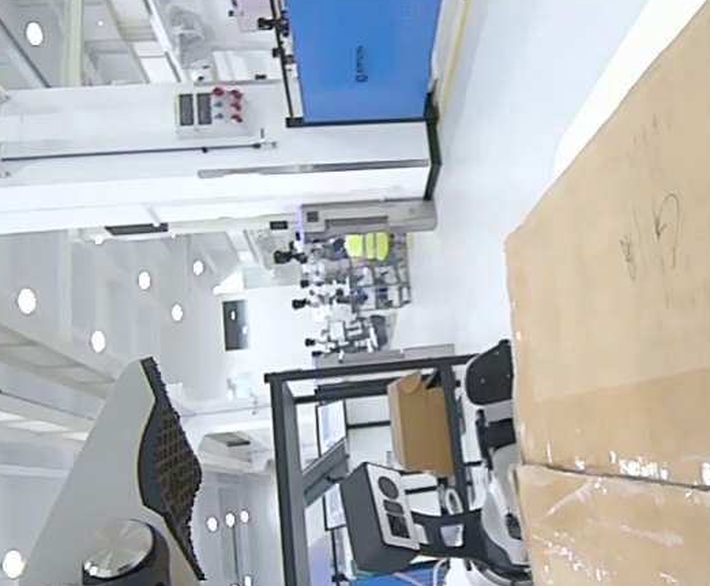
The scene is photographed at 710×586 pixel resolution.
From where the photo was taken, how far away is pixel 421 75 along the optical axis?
423.3cm

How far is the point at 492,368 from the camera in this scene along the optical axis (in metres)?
0.425

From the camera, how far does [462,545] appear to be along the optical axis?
44.5 centimetres

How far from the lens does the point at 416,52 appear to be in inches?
160.45

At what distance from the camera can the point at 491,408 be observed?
1.415 ft

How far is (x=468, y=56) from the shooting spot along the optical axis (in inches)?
144.87

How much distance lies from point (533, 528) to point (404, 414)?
1010mm

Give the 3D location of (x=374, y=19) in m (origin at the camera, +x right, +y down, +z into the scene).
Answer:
(0.081, -1.542, 3.830)

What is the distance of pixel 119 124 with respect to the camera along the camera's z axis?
12.108 feet

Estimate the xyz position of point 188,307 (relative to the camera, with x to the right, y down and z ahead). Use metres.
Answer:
(-1.514, 0.148, 6.374)

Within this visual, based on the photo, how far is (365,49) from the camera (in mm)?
4032

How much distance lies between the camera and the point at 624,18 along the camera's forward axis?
70.52 inches

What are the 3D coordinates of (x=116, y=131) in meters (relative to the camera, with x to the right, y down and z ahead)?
(-1.210, -0.811, 3.680)
